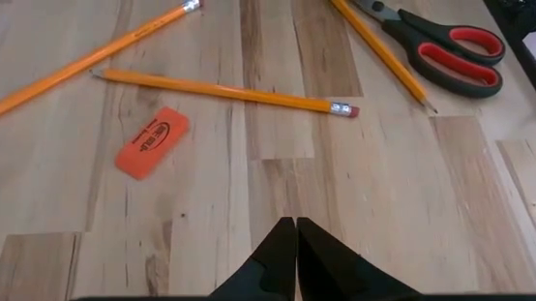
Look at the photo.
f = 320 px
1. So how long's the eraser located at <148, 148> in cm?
4.9
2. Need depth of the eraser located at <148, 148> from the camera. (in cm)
19.1
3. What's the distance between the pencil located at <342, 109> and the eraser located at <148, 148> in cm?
12.8
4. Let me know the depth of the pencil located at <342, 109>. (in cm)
21.4
